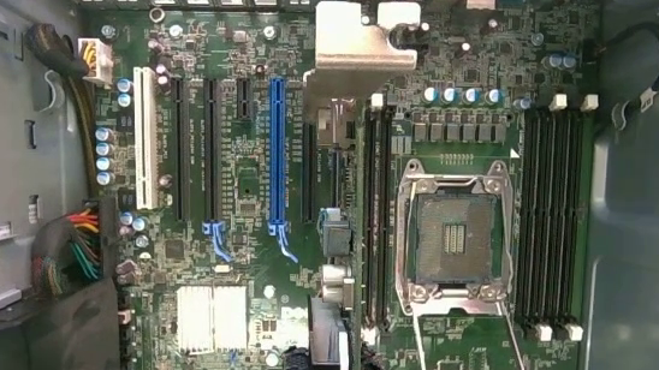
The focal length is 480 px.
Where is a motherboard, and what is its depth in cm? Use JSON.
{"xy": [233, 186], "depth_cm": 30.3}
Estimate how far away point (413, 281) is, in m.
0.31
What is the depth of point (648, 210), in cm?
26.3
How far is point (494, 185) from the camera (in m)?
0.30
